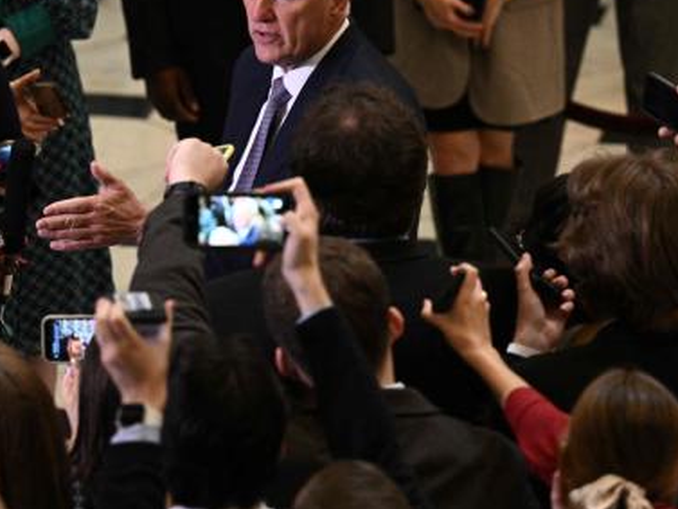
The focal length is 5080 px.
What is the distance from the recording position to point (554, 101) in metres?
13.9

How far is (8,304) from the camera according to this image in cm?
1271

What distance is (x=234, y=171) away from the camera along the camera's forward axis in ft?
35.3

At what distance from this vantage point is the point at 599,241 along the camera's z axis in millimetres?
8479

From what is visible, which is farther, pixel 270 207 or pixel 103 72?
pixel 103 72

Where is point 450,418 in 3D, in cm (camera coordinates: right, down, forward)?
(17, 26, 795)

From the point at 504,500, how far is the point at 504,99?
5.92 meters

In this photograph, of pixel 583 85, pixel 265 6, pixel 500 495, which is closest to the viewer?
pixel 500 495

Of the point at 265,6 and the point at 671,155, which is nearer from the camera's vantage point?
the point at 671,155

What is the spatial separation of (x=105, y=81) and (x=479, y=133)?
3481mm

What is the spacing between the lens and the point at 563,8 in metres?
14.7

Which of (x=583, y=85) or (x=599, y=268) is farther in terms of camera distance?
(x=583, y=85)

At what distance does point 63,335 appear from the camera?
8.92 metres

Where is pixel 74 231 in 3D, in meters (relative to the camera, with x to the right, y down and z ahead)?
(-0.50, -0.04, 9.68)

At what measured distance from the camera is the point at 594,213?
8518 mm

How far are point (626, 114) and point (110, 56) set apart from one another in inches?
92.9

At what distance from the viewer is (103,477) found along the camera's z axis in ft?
23.9

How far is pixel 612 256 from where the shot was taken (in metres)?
8.44

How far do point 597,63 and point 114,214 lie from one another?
792cm

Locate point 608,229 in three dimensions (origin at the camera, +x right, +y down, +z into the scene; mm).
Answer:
(449, -42, 8464)

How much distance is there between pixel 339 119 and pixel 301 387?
906mm

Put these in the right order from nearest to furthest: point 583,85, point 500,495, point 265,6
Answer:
point 500,495 → point 265,6 → point 583,85

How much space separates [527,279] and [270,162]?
5.57 feet
